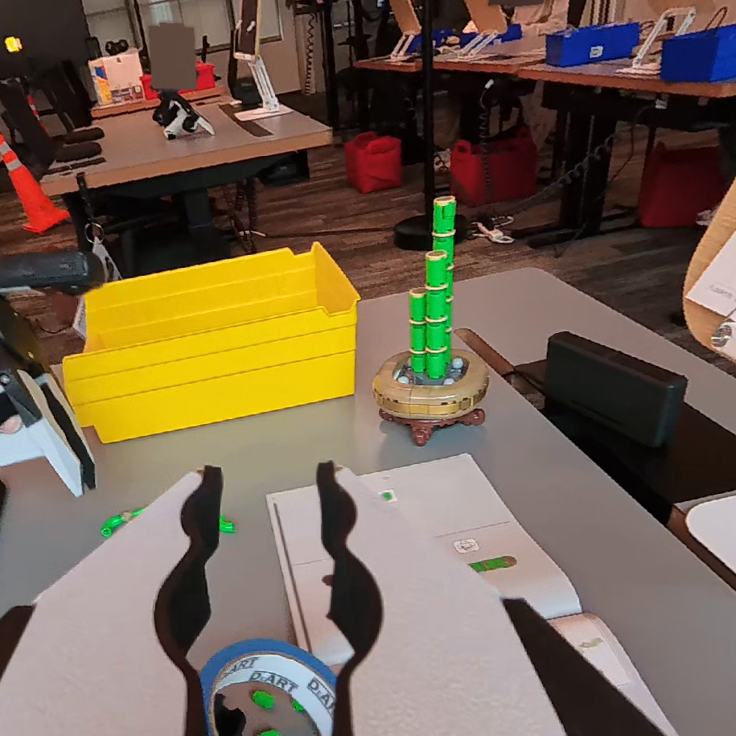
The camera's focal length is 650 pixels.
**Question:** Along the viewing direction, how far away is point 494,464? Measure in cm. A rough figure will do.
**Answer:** 55 centimeters

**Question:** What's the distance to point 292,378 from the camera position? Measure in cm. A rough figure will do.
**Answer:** 66 centimeters

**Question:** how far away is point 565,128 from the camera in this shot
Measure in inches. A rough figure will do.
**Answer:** 171 inches

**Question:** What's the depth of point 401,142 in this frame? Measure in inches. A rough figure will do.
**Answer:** 204 inches

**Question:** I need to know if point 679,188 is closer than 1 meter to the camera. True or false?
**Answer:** false

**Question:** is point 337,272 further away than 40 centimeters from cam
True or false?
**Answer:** true

